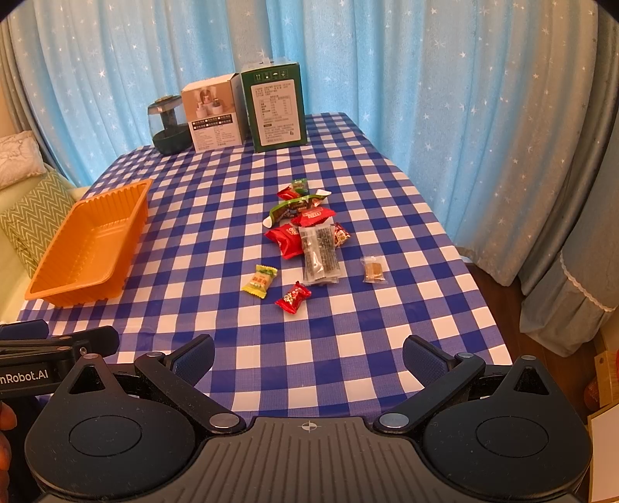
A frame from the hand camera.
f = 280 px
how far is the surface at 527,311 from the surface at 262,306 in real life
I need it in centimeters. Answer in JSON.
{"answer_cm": 131.8}
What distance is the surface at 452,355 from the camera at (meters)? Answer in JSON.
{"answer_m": 0.279}
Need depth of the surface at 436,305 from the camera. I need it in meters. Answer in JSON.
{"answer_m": 0.325}
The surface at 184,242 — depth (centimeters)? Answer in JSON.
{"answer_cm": 44.8}
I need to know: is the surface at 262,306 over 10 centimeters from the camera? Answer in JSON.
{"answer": true}
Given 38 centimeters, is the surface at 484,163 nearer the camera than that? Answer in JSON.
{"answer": false}
